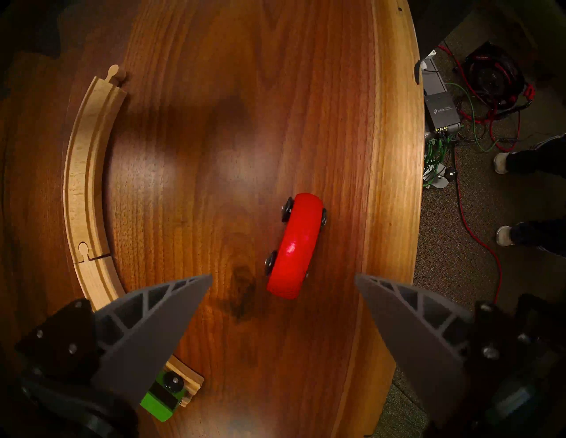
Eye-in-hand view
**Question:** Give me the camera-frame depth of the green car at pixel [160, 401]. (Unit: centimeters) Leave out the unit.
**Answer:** 13.8

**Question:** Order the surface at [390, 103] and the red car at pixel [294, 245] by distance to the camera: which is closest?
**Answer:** red car at pixel [294, 245]

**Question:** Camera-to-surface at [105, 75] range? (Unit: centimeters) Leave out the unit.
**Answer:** 15.9

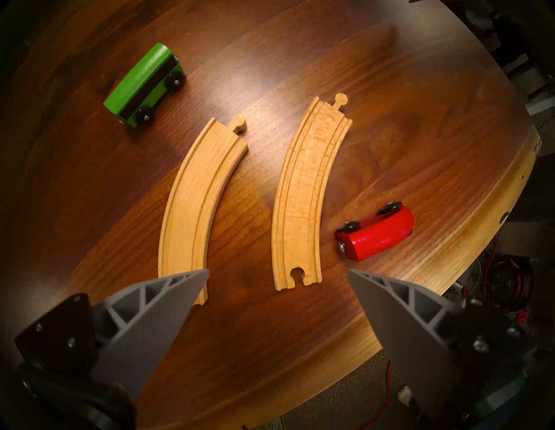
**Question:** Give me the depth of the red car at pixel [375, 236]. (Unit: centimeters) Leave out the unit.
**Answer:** 15.0

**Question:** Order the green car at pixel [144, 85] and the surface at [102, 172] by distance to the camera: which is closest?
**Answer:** green car at pixel [144, 85]

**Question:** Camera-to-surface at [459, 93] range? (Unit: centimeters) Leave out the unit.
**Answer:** 19.1

